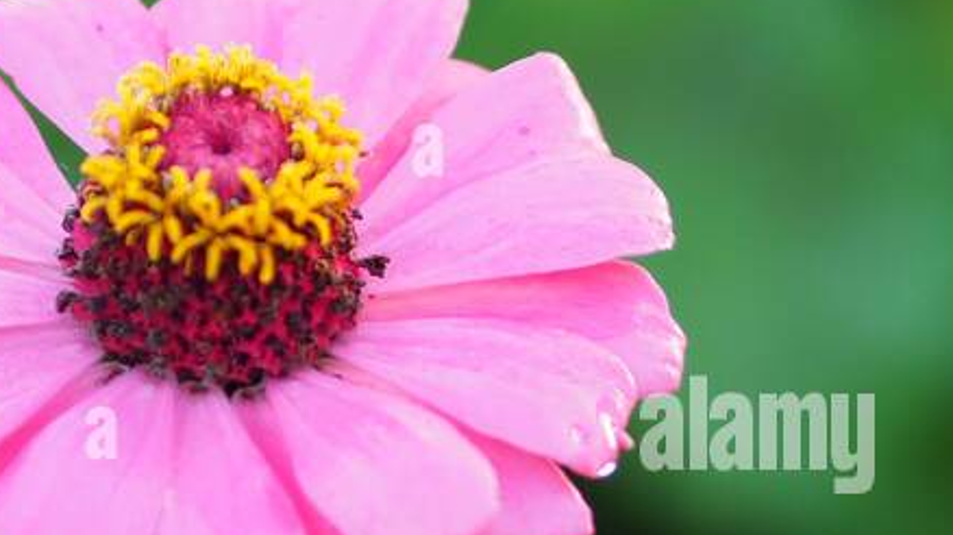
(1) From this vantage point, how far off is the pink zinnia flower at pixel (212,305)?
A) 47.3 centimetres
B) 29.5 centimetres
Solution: B
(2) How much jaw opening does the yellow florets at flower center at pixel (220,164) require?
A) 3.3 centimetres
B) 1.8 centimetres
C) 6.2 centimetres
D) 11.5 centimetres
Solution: B
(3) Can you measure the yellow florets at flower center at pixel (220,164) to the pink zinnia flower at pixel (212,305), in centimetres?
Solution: 1.0 centimetres
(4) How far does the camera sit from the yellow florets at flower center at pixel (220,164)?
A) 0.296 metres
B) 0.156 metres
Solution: A
